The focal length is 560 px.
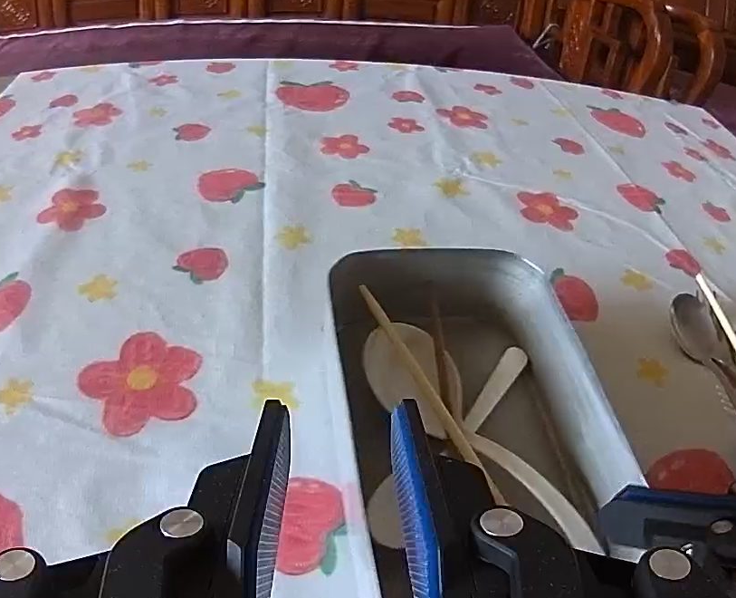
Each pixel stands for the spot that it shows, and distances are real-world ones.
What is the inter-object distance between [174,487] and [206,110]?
0.40m

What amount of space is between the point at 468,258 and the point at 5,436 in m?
0.27

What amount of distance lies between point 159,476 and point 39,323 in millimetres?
134

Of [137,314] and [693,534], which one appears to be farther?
[137,314]

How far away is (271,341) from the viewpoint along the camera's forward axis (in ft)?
1.03

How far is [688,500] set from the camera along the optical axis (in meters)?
0.16

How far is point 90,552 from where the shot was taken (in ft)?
0.68

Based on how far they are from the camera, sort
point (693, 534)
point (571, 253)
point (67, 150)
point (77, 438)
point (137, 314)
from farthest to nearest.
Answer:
point (67, 150), point (571, 253), point (137, 314), point (77, 438), point (693, 534)

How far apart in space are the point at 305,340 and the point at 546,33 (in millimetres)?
1117

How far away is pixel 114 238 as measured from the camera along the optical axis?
36.2 centimetres

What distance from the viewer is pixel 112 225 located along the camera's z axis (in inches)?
14.75

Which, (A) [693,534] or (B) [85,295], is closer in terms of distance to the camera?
(A) [693,534]

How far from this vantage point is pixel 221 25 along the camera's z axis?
105.4 centimetres

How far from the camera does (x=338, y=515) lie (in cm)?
24.3

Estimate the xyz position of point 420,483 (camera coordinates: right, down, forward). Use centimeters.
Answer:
(0.9, 3.2, 9.4)

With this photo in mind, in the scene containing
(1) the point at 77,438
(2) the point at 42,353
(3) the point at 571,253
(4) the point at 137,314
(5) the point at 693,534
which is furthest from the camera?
(3) the point at 571,253

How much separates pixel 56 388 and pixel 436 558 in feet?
0.86

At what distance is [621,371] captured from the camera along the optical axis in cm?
32.6

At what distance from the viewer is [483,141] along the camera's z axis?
0.53 m

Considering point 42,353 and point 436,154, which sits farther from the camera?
point 436,154

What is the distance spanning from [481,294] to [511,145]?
0.881 ft

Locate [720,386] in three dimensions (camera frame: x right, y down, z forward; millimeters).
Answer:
(241, 61, 323)

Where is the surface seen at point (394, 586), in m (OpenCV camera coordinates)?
(0.012, 0.117, 0.206)
